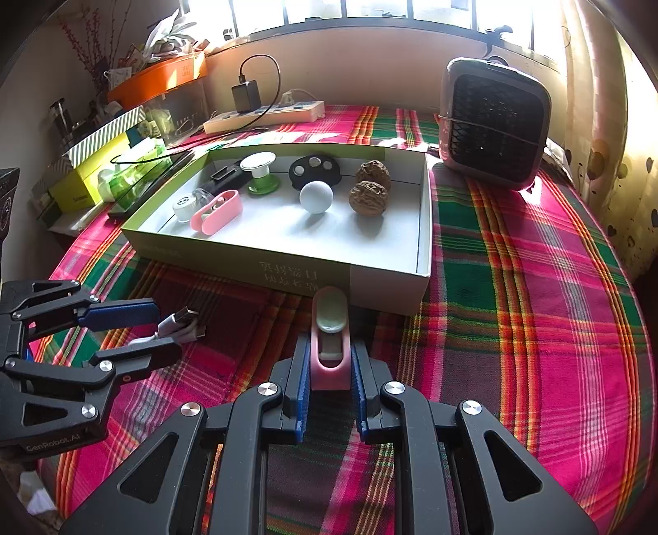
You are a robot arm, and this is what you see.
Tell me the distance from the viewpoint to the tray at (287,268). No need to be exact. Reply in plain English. The camera is separated from the tray at (287,268) by 13 centimeters.
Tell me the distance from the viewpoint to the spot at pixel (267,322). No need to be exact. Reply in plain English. The camera is separated from the spot at pixel (267,322) by 14 centimeters.
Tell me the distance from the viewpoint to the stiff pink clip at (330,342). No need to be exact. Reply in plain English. The camera is separated from the stiff pink clip at (330,342) by 11 centimeters.
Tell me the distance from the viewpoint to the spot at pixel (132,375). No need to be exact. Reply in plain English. The camera is separated from the spot at pixel (132,375) by 9 centimeters.
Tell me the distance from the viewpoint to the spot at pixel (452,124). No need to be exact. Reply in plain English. The camera is separated from the spot at pixel (452,124) by 19 centimeters.
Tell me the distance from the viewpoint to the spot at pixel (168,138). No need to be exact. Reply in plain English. The camera is separated from the spot at pixel (168,138) by 45 centimeters.
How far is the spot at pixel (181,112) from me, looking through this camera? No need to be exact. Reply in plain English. The picture puts the spot at pixel (181,112) at a depth of 45 centimeters.
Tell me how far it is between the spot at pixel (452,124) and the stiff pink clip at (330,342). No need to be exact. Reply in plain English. The segment joining the spot at pixel (452,124) and the stiff pink clip at (330,342) has a length of 23 centimeters.
